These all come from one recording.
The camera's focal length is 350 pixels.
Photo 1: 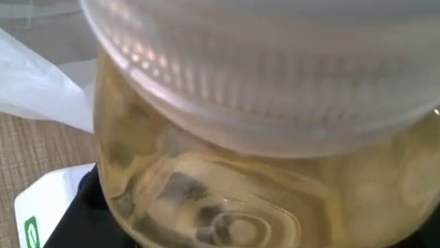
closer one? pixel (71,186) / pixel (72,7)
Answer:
pixel (71,186)
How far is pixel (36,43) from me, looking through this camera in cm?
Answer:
22.5
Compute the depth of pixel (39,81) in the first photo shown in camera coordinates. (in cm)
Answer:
14.6
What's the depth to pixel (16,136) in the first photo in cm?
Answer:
20.4
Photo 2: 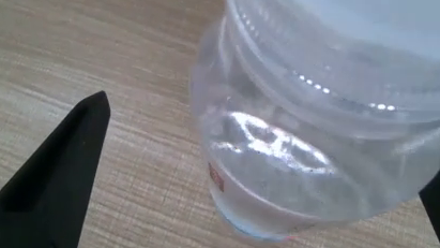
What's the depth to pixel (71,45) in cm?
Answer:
25.8
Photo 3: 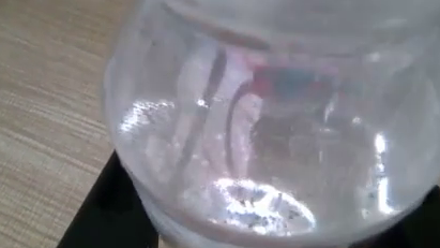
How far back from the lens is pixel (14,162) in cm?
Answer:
21.2
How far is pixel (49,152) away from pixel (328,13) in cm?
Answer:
20.5
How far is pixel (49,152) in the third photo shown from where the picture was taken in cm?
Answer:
21.4
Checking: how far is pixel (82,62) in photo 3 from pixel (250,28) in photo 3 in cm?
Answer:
11.8
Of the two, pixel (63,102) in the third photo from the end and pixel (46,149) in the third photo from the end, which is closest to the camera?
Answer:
pixel (63,102) in the third photo from the end
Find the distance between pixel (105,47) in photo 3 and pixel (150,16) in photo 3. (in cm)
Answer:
3.9
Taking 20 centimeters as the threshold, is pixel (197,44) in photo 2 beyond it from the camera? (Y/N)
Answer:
Y
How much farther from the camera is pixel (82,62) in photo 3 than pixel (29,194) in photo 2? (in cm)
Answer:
16.1
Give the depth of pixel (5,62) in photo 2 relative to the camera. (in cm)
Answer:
25.4
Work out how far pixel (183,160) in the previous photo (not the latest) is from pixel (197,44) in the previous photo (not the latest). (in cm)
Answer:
8.8
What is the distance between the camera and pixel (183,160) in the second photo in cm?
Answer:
22.8
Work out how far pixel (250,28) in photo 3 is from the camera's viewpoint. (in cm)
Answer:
23.4
